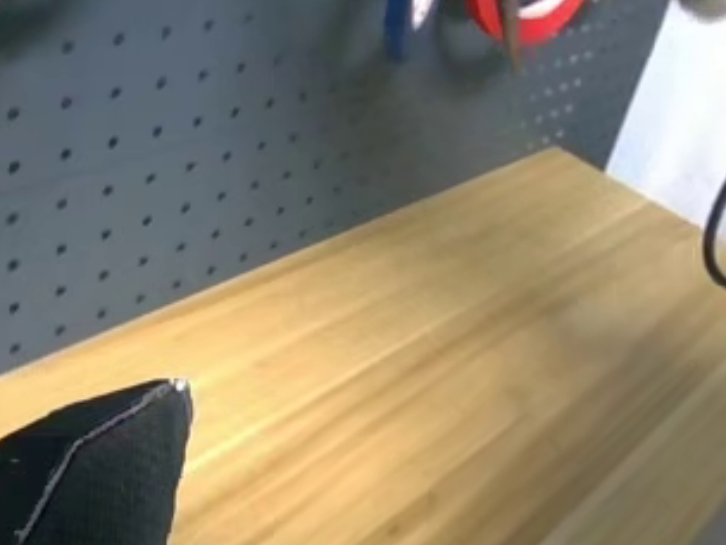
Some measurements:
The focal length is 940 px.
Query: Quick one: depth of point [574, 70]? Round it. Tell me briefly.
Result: The picture puts point [574, 70] at a depth of 76cm.
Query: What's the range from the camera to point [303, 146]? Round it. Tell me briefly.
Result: Point [303, 146] has a depth from the camera of 53cm.
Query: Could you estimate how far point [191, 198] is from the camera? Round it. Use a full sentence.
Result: Relative to the camera, point [191, 198] sits at a depth of 48cm.
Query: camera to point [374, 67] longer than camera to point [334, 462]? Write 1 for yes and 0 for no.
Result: 1
